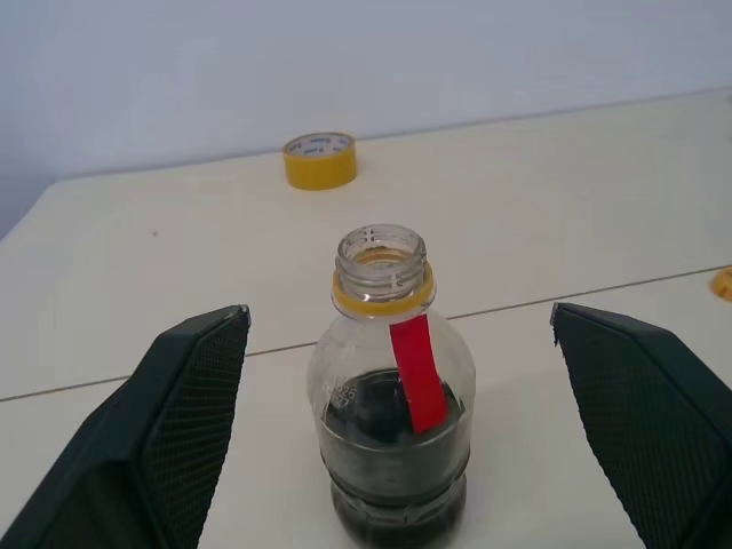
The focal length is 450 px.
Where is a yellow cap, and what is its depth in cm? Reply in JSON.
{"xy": [318, 159], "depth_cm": 49.4}
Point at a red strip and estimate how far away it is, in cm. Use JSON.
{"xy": [410, 342], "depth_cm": 14.7}
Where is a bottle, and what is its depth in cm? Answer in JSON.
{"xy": [382, 283], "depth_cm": 13.7}
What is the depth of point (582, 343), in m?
0.090
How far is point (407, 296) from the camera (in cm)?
13.9
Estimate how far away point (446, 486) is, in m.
0.182
